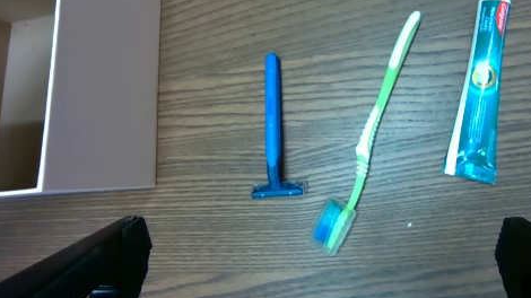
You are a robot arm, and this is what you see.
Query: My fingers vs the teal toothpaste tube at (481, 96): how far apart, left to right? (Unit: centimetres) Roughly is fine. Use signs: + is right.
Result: 11
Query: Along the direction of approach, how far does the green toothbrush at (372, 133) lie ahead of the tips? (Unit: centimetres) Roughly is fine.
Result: 16
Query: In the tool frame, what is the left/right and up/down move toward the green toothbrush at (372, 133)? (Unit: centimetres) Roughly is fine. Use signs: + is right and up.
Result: 4, -6
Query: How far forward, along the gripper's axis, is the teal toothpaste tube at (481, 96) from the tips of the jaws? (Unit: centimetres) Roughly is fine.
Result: 15
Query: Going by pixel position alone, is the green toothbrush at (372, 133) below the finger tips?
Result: no
